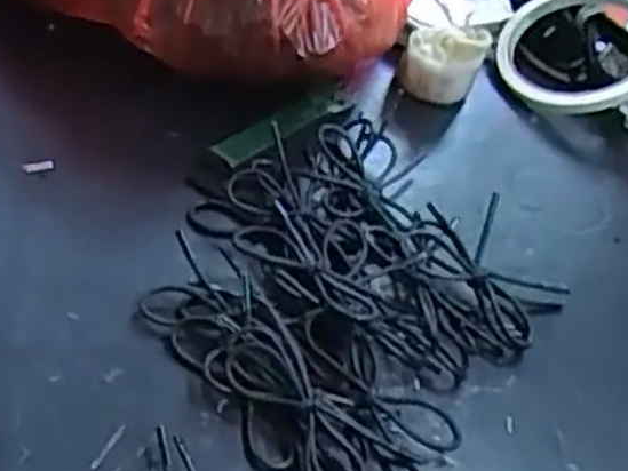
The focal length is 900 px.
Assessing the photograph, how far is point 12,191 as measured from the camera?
1.332 ft

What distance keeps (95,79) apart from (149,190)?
9.7 cm

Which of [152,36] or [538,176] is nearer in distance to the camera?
[152,36]

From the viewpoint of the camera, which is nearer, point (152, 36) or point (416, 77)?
point (152, 36)

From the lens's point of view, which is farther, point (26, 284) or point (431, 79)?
point (431, 79)

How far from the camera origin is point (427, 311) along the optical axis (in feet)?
1.338

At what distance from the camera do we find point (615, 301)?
1.491 ft

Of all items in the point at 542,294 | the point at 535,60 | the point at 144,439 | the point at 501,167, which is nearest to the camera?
the point at 144,439

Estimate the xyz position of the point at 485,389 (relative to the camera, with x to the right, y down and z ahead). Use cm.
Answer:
(7.0, 6.4, 39.7)

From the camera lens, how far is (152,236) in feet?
1.330

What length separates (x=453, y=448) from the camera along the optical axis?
14.36 inches

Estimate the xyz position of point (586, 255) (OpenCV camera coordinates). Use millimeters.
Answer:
(130, 10, 471)

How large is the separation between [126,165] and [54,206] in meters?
0.046

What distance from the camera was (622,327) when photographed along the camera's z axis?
0.444 m

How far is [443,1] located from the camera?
58.6 cm

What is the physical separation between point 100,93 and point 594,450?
293mm

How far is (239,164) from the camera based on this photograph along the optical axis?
0.441m

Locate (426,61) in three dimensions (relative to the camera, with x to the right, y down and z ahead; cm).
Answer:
(6.0, -9.7, 51.8)

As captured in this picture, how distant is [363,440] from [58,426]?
11.6cm

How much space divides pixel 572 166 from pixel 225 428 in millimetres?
269

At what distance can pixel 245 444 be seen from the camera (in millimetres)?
347

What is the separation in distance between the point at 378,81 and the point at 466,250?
14.0cm

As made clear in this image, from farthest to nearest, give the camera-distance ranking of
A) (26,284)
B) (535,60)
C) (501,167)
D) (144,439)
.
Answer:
(535,60) > (501,167) > (26,284) > (144,439)
